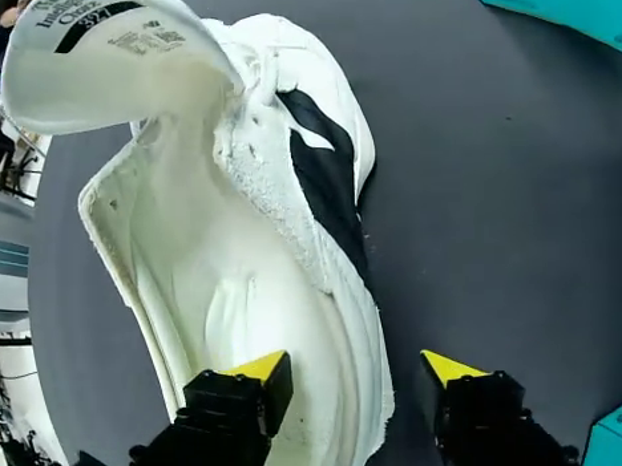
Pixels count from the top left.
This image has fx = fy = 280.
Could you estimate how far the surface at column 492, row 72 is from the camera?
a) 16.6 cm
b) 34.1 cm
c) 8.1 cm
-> a) 16.6 cm
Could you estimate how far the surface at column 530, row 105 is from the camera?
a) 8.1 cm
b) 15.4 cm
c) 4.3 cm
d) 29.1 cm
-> b) 15.4 cm
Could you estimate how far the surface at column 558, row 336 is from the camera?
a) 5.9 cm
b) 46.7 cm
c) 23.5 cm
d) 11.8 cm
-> d) 11.8 cm
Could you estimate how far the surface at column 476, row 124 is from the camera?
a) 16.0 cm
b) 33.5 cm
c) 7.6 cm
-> a) 16.0 cm
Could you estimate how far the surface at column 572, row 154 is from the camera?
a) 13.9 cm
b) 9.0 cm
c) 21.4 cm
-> a) 13.9 cm
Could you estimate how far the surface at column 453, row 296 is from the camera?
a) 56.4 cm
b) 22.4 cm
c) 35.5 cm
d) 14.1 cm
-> d) 14.1 cm
